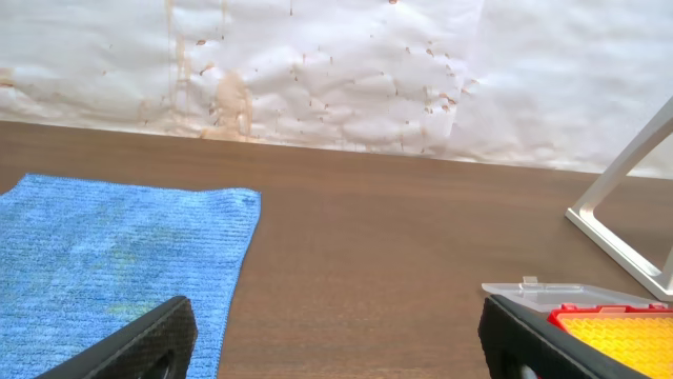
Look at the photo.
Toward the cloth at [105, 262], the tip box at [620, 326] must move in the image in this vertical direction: up.
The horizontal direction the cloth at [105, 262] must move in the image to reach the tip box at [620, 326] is right.
